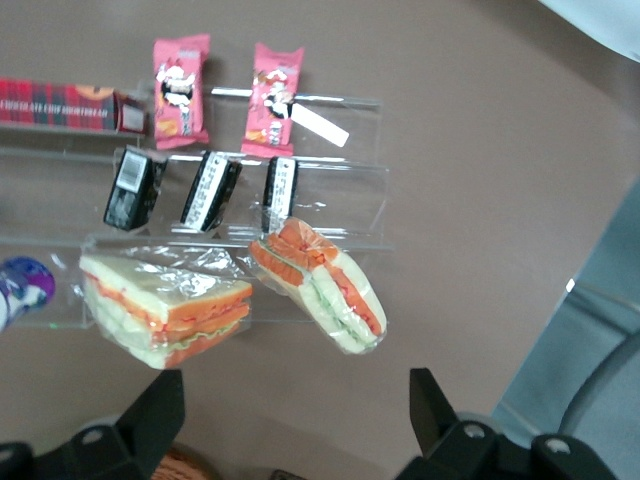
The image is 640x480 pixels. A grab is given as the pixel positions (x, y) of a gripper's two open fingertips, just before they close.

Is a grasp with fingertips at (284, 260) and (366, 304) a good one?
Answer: No

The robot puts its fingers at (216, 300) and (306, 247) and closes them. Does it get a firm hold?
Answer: No

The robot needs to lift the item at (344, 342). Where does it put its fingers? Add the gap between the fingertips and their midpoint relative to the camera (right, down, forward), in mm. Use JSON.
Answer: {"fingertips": [[274, 304], [366, 251]], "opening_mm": 80, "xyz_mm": [-3, 28, 292]}

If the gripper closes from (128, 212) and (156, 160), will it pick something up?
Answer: No

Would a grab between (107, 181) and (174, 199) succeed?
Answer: Yes

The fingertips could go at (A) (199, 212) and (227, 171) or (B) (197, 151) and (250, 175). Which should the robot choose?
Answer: B

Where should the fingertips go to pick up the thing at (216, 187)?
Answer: [[185, 185], [238, 206]]

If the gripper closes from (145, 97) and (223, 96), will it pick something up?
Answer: Yes

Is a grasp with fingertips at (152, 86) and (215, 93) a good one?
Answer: Yes

